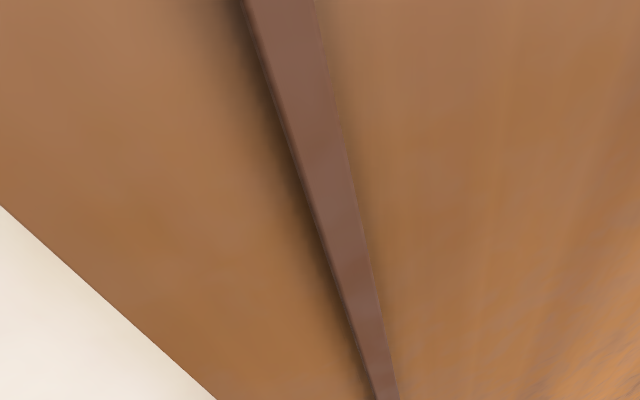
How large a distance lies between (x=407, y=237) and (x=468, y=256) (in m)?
0.050

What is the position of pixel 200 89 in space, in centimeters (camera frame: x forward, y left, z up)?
(10.0, 3.3, 3.1)

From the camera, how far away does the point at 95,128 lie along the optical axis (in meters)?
0.097

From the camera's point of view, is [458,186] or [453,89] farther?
[458,186]

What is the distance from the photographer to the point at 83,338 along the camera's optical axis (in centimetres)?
29.9

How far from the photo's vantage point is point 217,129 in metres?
0.108

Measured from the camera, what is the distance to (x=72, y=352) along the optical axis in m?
0.304

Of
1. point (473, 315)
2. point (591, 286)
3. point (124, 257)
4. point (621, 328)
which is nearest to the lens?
point (124, 257)

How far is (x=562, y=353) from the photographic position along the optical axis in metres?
0.355

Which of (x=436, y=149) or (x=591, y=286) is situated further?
(x=591, y=286)

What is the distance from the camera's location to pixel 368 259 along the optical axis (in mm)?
144

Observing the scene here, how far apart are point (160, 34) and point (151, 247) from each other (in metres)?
0.070

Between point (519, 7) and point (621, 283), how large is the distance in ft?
0.943

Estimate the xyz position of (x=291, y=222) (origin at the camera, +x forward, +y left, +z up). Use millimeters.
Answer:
(139, 11, -9)

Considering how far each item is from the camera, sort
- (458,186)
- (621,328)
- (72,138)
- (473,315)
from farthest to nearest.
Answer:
(621,328), (473,315), (458,186), (72,138)

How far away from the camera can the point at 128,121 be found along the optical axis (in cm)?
9.9

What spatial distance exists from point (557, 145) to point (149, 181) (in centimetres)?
17.2

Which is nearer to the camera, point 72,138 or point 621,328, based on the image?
point 72,138

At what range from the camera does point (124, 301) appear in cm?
13.5

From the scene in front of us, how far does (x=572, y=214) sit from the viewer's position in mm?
206

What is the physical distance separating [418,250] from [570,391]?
0.452 meters

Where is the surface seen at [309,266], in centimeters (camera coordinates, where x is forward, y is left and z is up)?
(15.7, 0.5, -2.9)

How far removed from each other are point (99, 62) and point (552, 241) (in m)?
0.240
